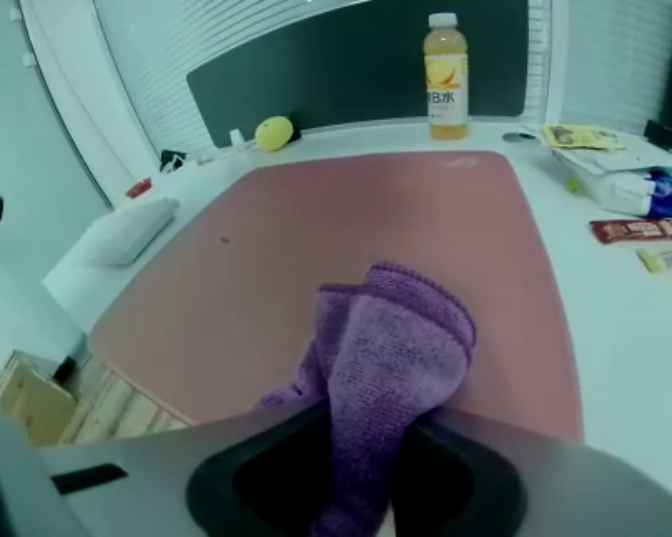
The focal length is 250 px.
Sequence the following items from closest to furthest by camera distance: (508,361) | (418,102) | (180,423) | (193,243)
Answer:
(508,361) < (180,423) < (193,243) < (418,102)

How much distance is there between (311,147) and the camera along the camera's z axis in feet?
1.61

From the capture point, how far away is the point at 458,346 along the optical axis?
0.09 meters

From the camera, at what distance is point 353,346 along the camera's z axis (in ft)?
0.31

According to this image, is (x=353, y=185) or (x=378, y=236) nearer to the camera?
(x=378, y=236)

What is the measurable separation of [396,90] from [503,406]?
54.3 cm

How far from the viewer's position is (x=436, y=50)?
0.936 feet

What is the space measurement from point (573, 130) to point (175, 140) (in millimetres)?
1036

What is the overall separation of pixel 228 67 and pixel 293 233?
56.2 centimetres

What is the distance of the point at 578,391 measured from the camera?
0.295ft

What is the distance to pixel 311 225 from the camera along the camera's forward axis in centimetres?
26.1

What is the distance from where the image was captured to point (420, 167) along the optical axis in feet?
1.01

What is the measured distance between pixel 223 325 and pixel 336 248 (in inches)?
4.47

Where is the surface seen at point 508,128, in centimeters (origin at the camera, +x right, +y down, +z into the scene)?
(30.9, -26.3, 37.0)

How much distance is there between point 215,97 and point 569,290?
80.9 cm

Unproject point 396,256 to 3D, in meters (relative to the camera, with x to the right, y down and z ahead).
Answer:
(0.048, -0.009, 0.195)

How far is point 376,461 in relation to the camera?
2.96 inches

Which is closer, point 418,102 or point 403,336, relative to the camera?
point 403,336

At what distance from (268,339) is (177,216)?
14.17 inches

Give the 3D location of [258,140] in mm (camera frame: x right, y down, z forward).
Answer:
(-175, -284, 526)

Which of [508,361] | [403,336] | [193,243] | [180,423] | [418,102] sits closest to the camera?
[403,336]

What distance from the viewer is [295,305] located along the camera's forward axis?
186 mm

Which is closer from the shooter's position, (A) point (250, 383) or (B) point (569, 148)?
(A) point (250, 383)
